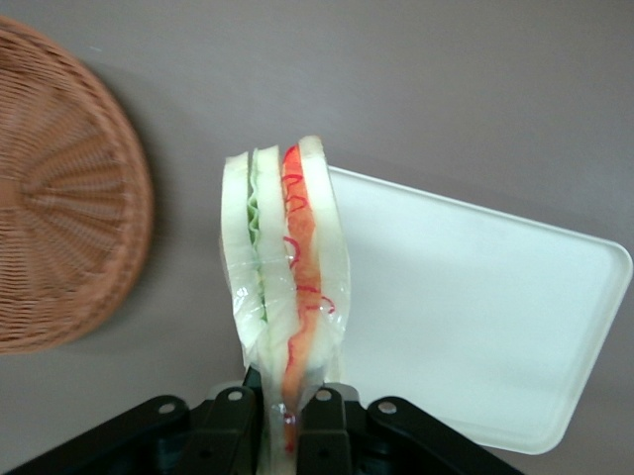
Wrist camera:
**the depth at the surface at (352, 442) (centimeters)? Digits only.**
10.6

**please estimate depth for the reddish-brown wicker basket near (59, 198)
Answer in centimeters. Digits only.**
36.5

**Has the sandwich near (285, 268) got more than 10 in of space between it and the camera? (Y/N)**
N

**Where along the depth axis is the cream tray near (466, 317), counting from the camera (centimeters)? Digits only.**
42.2

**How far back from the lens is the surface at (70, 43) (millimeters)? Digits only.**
352

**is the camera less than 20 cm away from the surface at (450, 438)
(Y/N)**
Y

